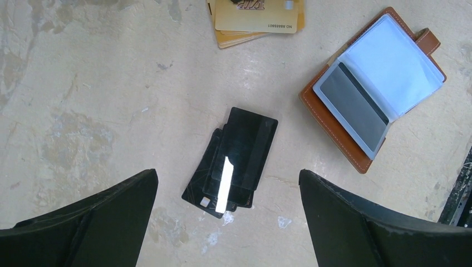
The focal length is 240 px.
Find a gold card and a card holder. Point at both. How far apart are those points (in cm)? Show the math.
Gold card: pixel (266, 16), depth ≈ 24.9 cm
Card holder: pixel (425, 39), depth ≈ 24.6 cm
Gap in the image plane ≈ 16.7 cm
Depth gap = 24.9 - 24.6 = 0.3 cm
Total distance = sqrt(gap in the image plane^2 + depth gap^2) = sqrt(16.7^2 + 0.3^2) = 16.7 cm
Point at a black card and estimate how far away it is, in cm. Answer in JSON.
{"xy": [200, 199], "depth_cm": 28.0}
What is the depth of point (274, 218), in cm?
29.4
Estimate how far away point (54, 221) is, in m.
0.072
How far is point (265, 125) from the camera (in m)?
0.264
